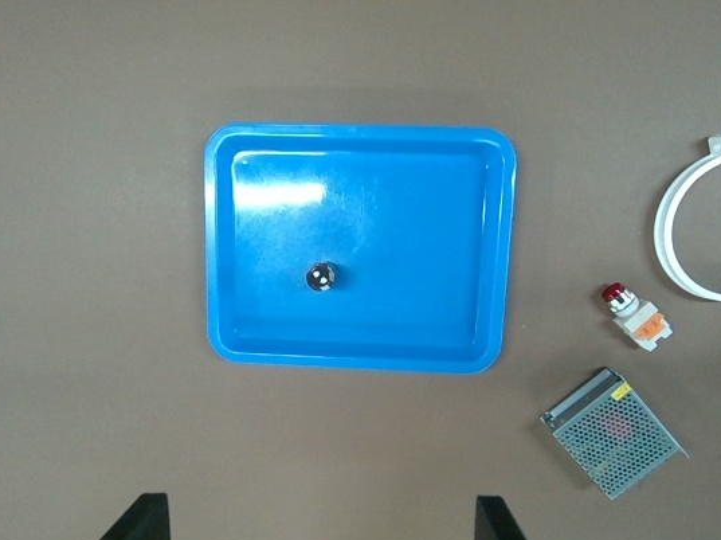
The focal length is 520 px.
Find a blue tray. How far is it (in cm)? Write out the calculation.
Location: (402, 207)
Endpoints: (205, 241), (507, 251)
Size in pixels = sqrt((507 - 205)**2 + (251 - 241)**2) = 302 px
Physical size ~ 33.1 cm
Depth = focal length * physical size / size in pixels = 520 * 33.1 / 302 = 57.0 cm
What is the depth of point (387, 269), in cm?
59.9
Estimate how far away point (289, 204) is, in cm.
59.2
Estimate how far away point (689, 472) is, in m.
0.626
